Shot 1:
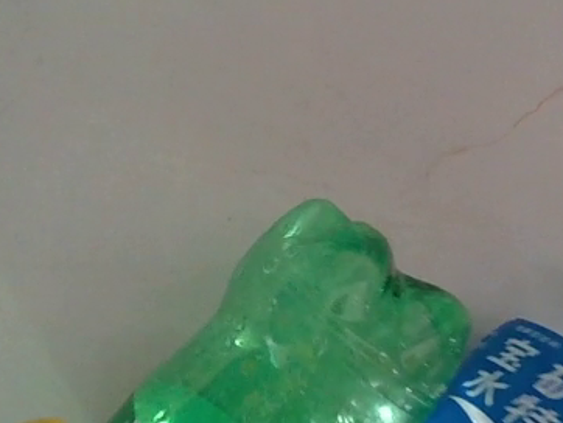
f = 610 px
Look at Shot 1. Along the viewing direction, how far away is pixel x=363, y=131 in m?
0.203

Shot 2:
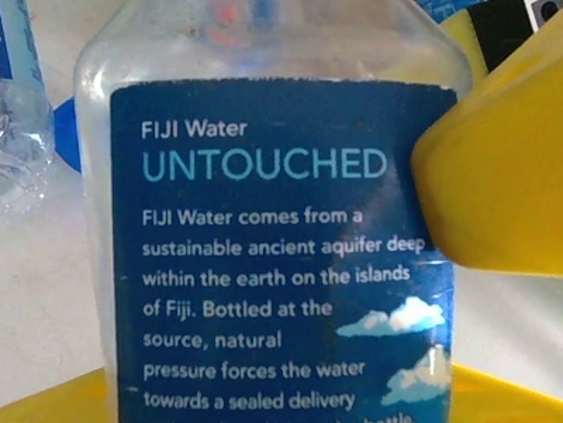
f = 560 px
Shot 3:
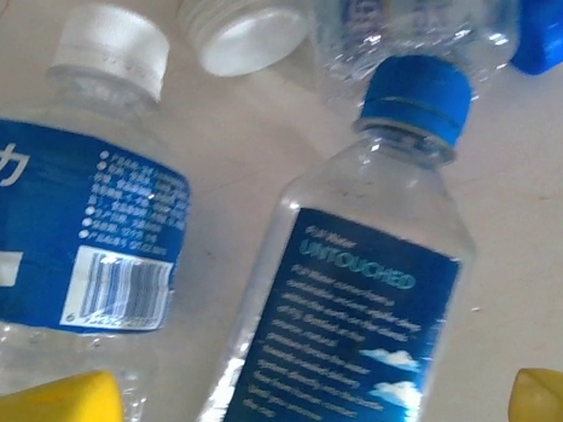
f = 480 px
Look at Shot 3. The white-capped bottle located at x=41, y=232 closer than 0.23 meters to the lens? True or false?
True

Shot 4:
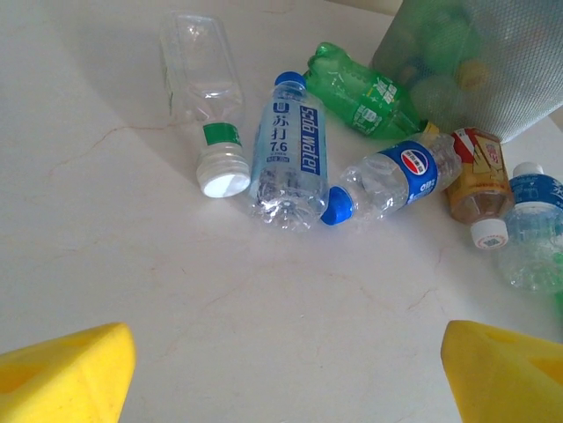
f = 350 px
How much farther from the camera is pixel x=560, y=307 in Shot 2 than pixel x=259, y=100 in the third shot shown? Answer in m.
0.132

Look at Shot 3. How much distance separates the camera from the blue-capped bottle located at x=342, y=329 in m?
0.103

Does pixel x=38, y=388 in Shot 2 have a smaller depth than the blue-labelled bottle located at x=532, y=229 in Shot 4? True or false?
True

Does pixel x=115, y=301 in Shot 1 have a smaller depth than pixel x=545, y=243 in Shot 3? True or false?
False

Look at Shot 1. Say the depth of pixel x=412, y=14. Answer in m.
0.209

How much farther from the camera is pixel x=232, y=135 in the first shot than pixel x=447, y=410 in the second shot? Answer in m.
0.132

